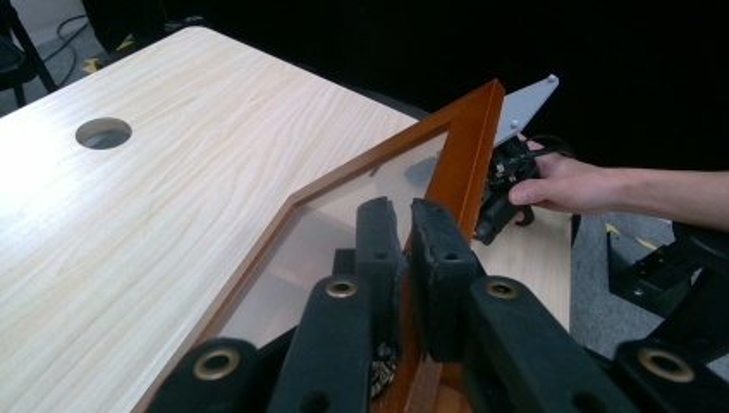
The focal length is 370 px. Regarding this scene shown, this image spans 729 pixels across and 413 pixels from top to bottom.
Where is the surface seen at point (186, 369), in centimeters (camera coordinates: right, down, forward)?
(-2.7, 2.5, 5.6)

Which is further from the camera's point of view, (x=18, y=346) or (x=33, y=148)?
(x=33, y=148)

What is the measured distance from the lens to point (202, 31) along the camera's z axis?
1.795ft

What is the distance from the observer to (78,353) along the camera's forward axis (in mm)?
262

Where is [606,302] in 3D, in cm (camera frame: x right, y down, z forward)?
(88.5, 34.9, 135.9)

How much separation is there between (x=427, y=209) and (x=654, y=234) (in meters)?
2.03

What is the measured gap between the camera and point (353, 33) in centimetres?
73.9

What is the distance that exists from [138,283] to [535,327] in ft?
1.06

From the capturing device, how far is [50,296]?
0.920 ft

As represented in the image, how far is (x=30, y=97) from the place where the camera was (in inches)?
53.09

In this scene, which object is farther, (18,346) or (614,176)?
(614,176)

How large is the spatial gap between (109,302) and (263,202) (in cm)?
15.6

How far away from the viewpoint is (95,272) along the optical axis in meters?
0.30

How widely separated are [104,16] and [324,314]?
67.82 inches

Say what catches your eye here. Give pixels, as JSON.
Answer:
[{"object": "clear pane", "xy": [344, 224]}]

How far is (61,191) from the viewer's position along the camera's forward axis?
0.34 metres

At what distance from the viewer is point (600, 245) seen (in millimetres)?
1546

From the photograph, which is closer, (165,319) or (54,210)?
(165,319)
